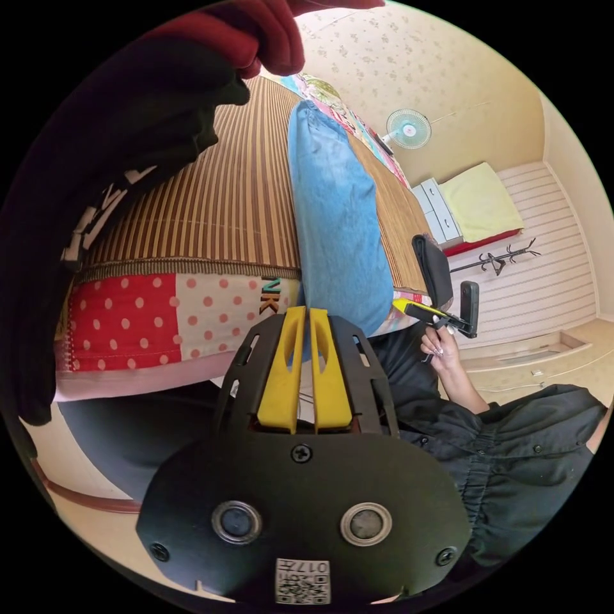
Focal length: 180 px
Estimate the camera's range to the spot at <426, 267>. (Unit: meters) About 0.782 meters.
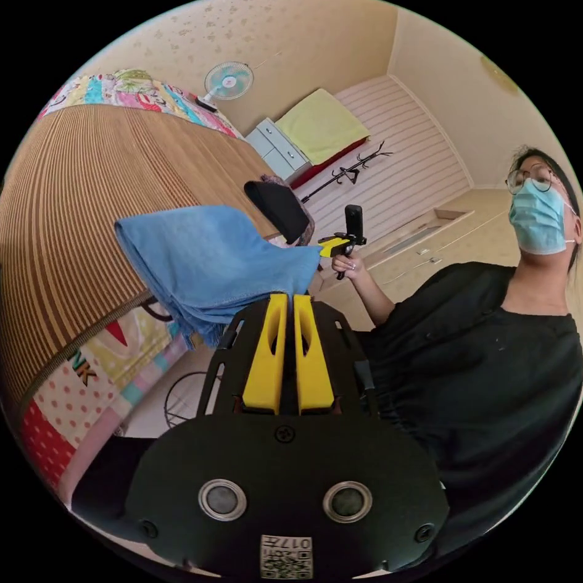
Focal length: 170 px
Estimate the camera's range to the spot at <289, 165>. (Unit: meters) About 2.153 meters.
